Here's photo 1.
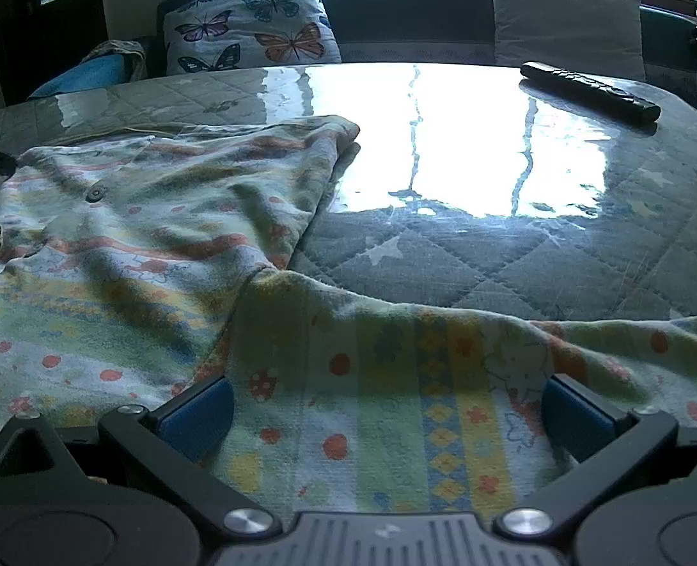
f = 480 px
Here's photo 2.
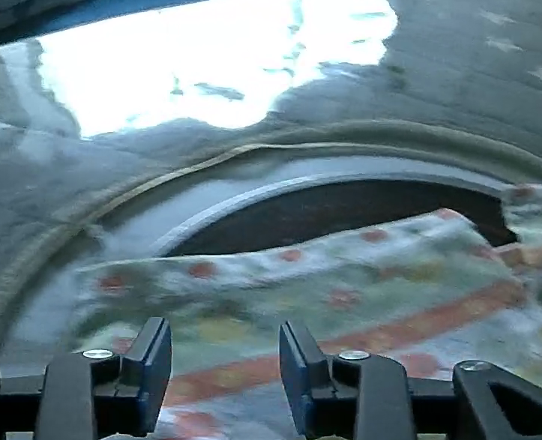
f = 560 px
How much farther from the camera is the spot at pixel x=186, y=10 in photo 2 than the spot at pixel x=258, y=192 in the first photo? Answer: 13.9 centimeters
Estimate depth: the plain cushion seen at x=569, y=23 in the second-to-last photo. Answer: 142.3 centimeters
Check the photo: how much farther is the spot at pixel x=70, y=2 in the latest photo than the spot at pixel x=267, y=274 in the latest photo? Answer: 105.9 centimeters
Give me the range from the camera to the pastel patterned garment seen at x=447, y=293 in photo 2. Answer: 19.9 centimeters
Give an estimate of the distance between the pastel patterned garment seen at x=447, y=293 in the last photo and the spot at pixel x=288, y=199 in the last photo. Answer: 8.1 centimeters
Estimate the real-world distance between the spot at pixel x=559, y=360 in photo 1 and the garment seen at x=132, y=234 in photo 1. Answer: 22.8 centimeters
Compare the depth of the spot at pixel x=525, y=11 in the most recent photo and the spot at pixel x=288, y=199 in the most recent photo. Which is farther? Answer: the spot at pixel x=525, y=11 in the most recent photo
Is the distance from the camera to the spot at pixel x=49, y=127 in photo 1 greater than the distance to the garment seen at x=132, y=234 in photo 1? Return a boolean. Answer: true
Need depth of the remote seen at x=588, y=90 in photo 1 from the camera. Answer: 40.6 centimeters
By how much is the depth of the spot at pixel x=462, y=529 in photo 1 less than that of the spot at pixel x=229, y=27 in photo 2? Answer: 31.8 centimeters
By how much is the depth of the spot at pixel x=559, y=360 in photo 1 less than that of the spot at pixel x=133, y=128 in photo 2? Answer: 12.6 centimeters
